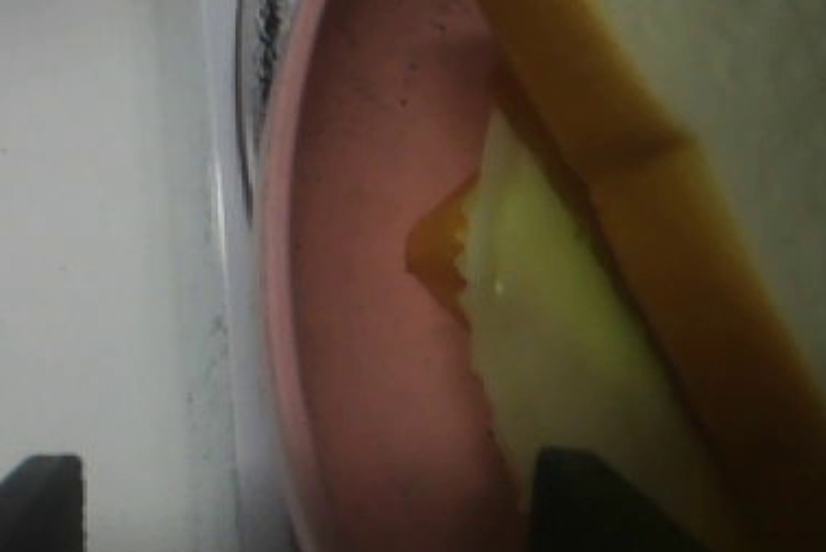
[request] Which way — right or left — should the gripper move to back off from the plate at pixel column 373, row 313?
[reply] left
[request] From the camera's view, to reach the sandwich at pixel column 787, row 27, which way must the plate at pixel column 373, row 313 travel horizontally?
[reply] right
[request] In the displayed image, does the plate at pixel column 373, row 313 lie down or up relative to the sandwich at pixel column 787, row 27?
[reply] down
